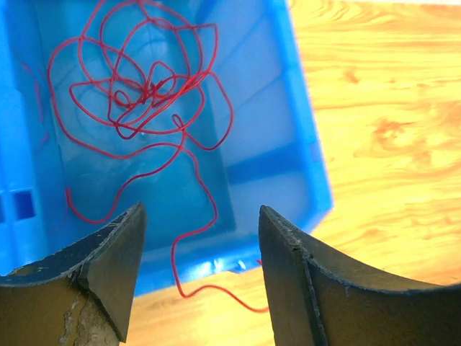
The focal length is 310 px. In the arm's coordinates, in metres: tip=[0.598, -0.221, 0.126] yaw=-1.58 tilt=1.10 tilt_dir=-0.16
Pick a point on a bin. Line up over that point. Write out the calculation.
Bin: at (307, 151)
Spot straight below the gripper: (163, 221)
Error right in the image ≈ 0.057 m
Error up in the image ≈ 0.034 m
Image right, in the arm's axes = (cos(yaw), sin(yaw)) = (cos(-1.58), sin(-1.58)) = (-0.009, -1.000)
Image up, in the arm's axes = (-sin(yaw), cos(yaw)) = (1.000, -0.009)
Move = error right × image right + error up × image up = 0.057 × (-0.009, -1.000) + 0.034 × (1.000, -0.009) = (0.033, -0.057) m
New position = tip + move = (0.598, -0.221) + (0.033, -0.057) = (0.631, -0.278) m
Length of the move = √(0.033² + (-0.057)²) = 0.066 m
Lined up before the move (within 0.02 m)? 0.066 ≥ 0.02, so no
